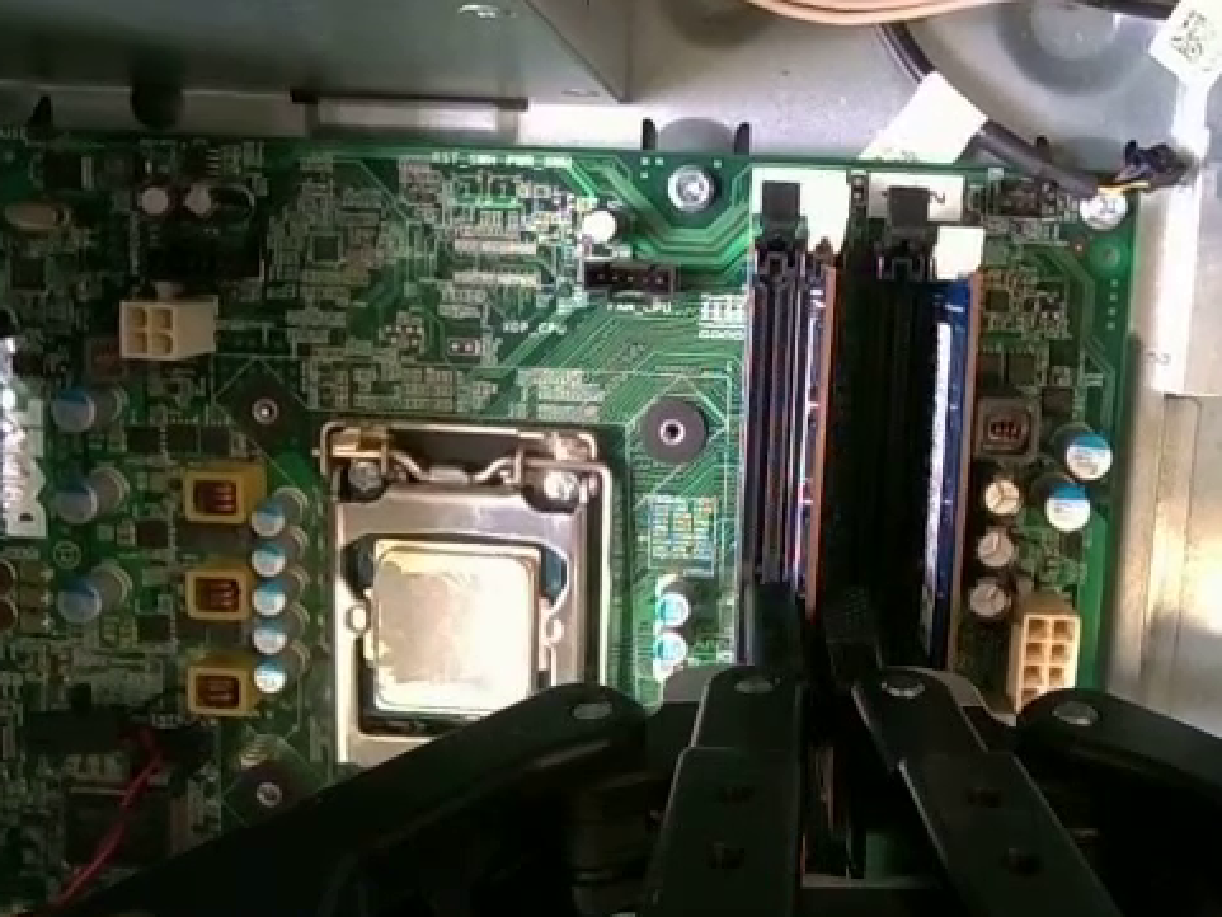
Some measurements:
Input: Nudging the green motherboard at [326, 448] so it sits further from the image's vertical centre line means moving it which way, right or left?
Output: left
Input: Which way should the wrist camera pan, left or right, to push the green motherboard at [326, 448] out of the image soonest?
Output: right
